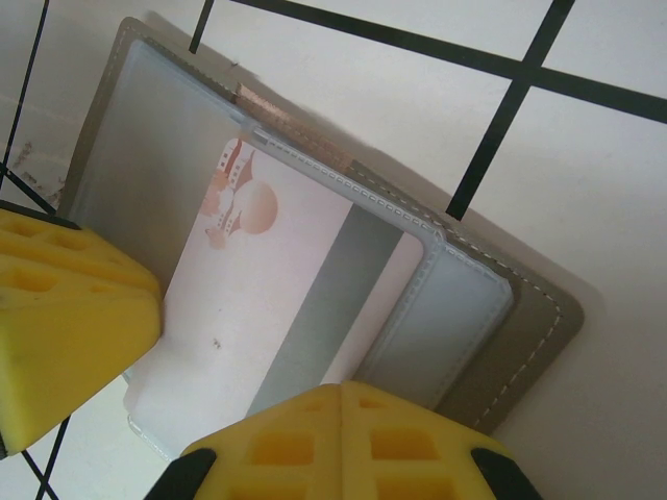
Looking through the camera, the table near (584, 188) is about 78mm away.
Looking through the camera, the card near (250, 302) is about 104mm away.
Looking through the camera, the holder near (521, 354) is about 82mm away.
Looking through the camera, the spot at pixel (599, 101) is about 77mm away.
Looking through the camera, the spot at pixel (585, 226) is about 78mm away.
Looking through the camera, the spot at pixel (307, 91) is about 109mm away.
